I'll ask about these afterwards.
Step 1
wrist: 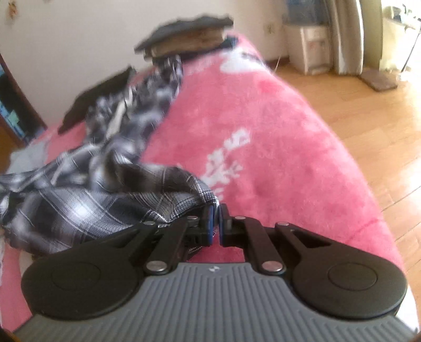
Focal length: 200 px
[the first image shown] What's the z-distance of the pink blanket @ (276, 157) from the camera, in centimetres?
20.5cm
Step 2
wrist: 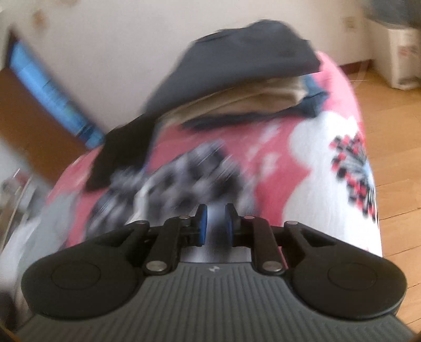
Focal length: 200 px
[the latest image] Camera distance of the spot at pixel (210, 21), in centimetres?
90.4cm
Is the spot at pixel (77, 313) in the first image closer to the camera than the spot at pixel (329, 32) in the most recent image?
Yes
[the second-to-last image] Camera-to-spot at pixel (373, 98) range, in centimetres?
88.1cm
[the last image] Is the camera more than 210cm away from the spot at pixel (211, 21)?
No
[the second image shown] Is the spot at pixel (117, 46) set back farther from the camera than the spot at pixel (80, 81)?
No
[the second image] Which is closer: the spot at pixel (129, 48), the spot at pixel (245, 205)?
The spot at pixel (245, 205)
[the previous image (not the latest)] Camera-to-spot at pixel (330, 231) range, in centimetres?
13.9cm
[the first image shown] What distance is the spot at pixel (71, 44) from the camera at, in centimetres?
100.6cm
